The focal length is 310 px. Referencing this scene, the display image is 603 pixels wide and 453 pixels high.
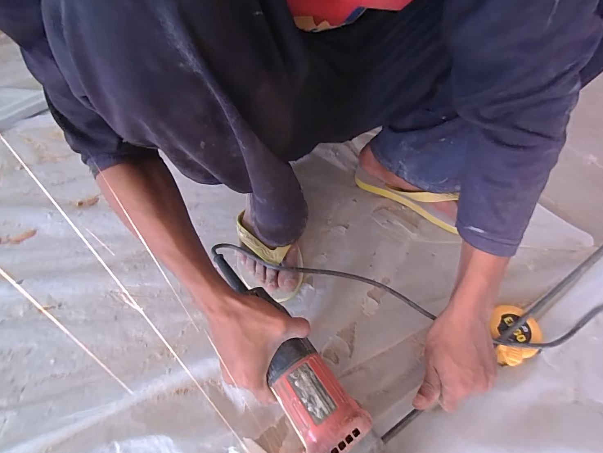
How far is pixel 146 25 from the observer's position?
5.32 inches

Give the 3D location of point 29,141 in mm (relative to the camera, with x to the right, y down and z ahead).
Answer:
(-579, -181, 652)

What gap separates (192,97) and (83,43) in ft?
0.168

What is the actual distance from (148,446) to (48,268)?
0.322 meters

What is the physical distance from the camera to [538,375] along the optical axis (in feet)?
1.276

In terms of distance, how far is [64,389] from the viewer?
39.7 cm

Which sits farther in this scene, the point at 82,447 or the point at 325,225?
the point at 325,225

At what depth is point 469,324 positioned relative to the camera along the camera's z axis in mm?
323

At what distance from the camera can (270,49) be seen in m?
0.196

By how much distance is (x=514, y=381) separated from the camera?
388mm

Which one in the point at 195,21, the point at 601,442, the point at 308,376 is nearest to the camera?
the point at 195,21

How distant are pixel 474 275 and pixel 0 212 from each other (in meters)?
0.757

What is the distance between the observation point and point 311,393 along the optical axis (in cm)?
29.1

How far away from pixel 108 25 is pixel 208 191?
1.463 ft

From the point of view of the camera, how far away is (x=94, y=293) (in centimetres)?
45.8

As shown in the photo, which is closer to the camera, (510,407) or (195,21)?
(195,21)

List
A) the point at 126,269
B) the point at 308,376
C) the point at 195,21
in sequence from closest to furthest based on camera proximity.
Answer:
the point at 195,21 < the point at 308,376 < the point at 126,269

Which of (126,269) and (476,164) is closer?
(476,164)

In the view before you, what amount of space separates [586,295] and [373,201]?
12.95 inches

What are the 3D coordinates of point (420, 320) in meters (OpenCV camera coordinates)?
(0.161, 0.127, 0.413)

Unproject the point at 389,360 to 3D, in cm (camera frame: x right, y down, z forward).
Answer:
(11.7, 17.8, 40.8)

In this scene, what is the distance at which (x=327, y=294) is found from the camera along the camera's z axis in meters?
0.456

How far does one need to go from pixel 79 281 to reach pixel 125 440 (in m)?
0.242
